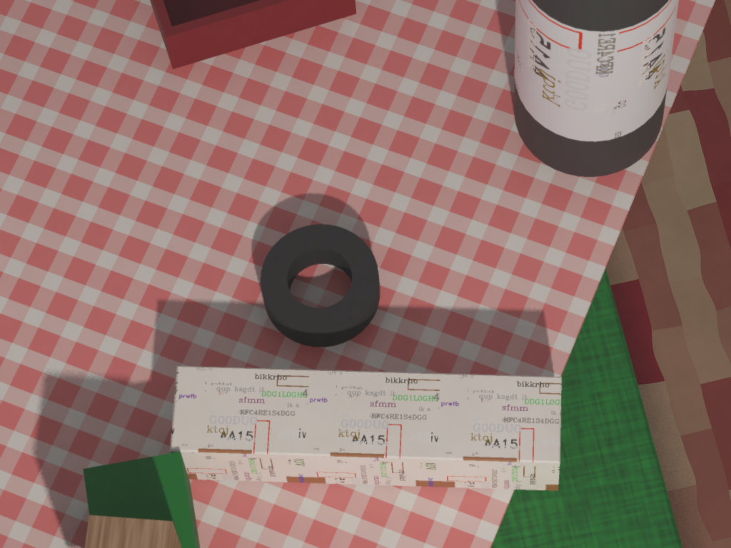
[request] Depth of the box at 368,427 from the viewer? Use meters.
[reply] About 1.24m
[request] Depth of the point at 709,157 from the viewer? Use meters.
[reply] About 2.30m
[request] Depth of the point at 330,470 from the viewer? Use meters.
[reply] About 1.26m
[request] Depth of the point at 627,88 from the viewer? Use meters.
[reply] About 1.25m
